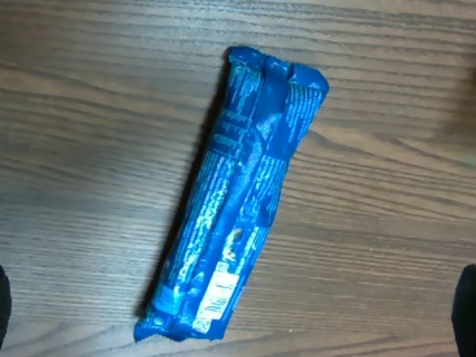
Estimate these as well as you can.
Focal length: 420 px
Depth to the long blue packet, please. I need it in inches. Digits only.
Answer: 9.7
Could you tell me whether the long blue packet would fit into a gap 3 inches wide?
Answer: yes
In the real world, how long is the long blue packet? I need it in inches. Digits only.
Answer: 7.4
